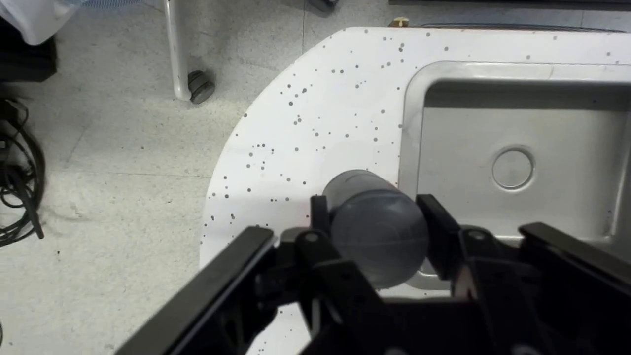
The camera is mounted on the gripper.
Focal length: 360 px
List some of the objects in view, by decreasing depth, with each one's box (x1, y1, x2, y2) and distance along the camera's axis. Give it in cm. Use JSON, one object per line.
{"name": "black cable", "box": [0, 100, 45, 247], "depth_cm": 86.4}
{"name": "black caster wheel", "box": [188, 70, 215, 105], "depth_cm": 77.4}
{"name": "stainless steel sink", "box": [399, 62, 631, 261], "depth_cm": 34.4}

